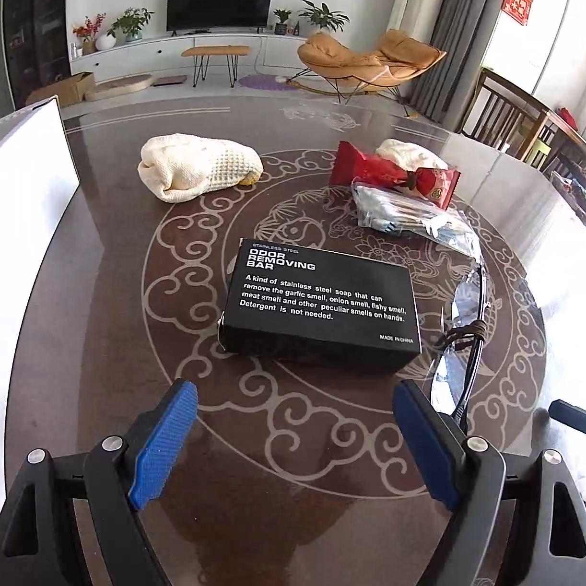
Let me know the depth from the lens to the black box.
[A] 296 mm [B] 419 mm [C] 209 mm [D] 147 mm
D
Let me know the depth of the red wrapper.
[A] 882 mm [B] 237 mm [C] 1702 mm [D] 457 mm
B
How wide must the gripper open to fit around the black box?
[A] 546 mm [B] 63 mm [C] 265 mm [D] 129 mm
B
